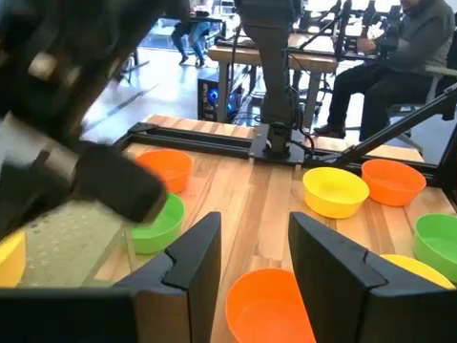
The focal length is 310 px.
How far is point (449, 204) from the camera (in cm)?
63.0
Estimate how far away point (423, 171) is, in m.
0.72
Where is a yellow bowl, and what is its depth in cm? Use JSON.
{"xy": [336, 189], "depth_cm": 63.0}
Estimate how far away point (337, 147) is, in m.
0.82
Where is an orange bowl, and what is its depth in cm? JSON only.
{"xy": [386, 175], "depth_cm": 66.8}
